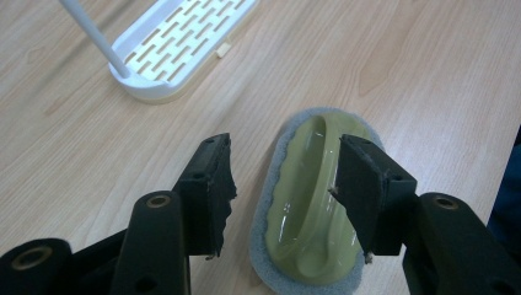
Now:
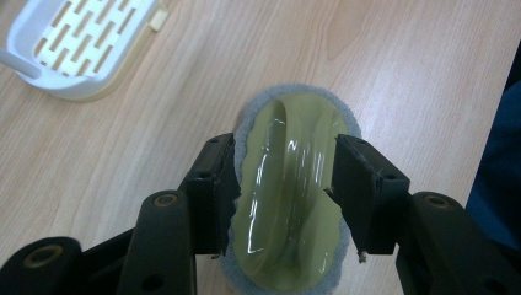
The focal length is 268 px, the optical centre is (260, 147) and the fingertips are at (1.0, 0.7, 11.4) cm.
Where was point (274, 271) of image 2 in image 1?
[301, 259]
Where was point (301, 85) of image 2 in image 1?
[337, 109]
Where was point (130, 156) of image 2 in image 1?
[182, 152]
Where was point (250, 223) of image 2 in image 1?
[282, 217]
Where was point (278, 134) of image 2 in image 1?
[316, 144]
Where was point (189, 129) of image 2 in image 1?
[236, 137]
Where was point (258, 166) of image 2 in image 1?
[296, 169]
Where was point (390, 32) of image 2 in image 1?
[413, 80]
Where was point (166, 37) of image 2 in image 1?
[227, 63]
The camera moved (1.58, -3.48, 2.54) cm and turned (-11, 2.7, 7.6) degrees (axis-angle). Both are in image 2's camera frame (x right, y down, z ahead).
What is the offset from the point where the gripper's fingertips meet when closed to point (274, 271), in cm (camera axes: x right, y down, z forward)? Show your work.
Same point in image 1: (301, 259)
Lens distortion: small
Corrected for the turn = (301, 259) rotated by (11, -2.7, -7.6) degrees = (296, 197)
Disparity in y = 197 - 271 = -74 px
Pixels from centre = 197 - 147 = 50 px
Depth = (focal length × move down - pixels from centre × move ahead) / disparity = (268 × (-3.48) - 50 × 2.54) / (-74) = (-932.64 - 127) / (-74) = -1059.64 / (-74) = 14.3 cm
Right of the camera = (x - centre x) × depth / focal length = (274 - 260) × 14.3 / 268 = 0.7 cm
Down from the camera = (y - centre y) × depth / focal length = (271 - 147) × 14.3 / 268 = 6.6 cm
From the fingertips = (right, down, depth) - fingertips = (0.7, 6.6, 14.3) - (1.0, 0.7, 11.4) = (-0.3, 5.9, 2.9) cm
Would closing now pinch that exact spot? no
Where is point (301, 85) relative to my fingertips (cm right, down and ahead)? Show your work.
Same point in image 1: (337, 109)
Lens distortion: small
Corrected for the turn = (337, 109) rotated by (11, -2.7, -7.6) degrees = (318, 46)
Disparity in y = 46 - 85 = -39 px
Pixels from centre = 46 - 147 = -101 px
Depth = (focal length × move down - pixels from centre × move ahead) / disparity = (268 × (-3.48) - (-101) × 2.54) / (-39) = (-932.64 - (-256.54)) / (-39) = -676.1 / (-39) = 17.3 cm
Right of the camera = (x - centre x) × depth / focal length = (301 - 260) × 17.3 / 268 = 2.6 cm
Down from the camera = (y - centre y) × depth / focal length = (85 - 147) × 17.3 / 268 = -4.0 cm
From the fingertips = (right, down, depth) - fingertips = (2.6, -4.0, 17.3) - (1.0, 0.7, 11.4) = (1.6, -4.7, 5.9) cm
Would closing now pinch that exact spot? no
